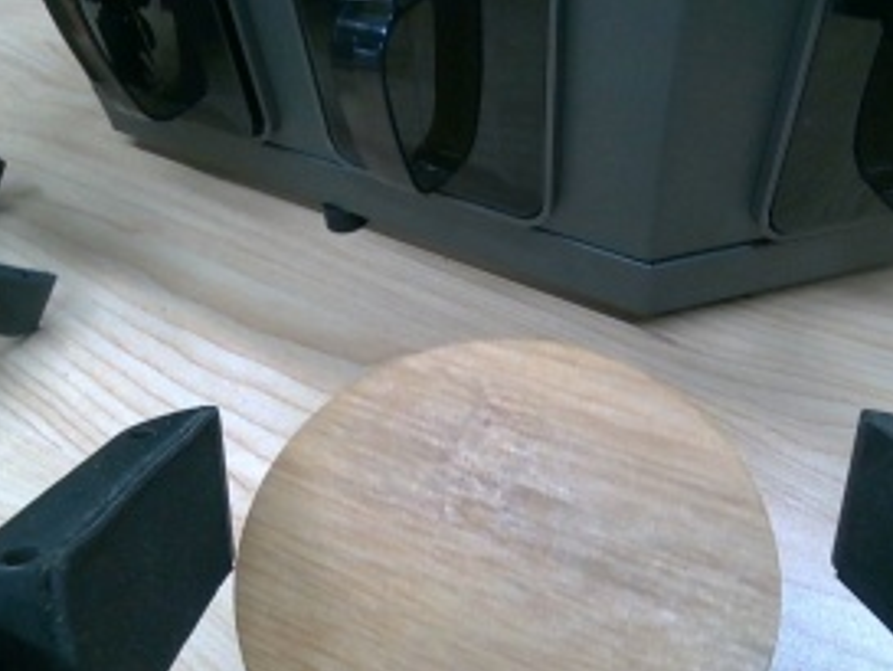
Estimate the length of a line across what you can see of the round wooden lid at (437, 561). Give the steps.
Real span ≈ 6.6 cm
Edges: (240, 561), (776, 561)
Span in the image = 776 - 240 = 536 px
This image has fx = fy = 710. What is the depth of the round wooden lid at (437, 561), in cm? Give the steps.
Depth = focal length × real span / span in the image = 710 × 6.6 / 536 = 8.7 cm
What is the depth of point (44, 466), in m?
0.210
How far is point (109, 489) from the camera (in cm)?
7.0
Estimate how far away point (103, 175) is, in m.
0.310
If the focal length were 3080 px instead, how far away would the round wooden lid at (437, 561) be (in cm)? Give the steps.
Depth = focal length × real span / span in the image = 3080 × 6.6 / 536 = 37.9 cm
